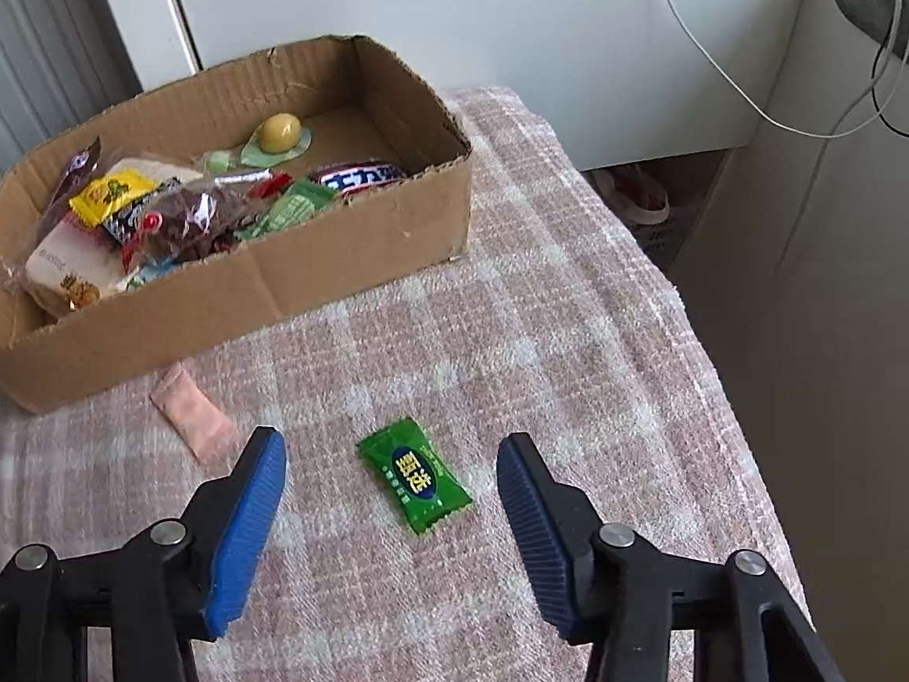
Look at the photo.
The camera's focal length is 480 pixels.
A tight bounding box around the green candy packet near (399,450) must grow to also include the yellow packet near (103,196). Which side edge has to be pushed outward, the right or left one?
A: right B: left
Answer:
B
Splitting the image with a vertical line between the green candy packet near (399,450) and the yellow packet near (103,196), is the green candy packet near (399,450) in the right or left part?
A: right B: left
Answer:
A
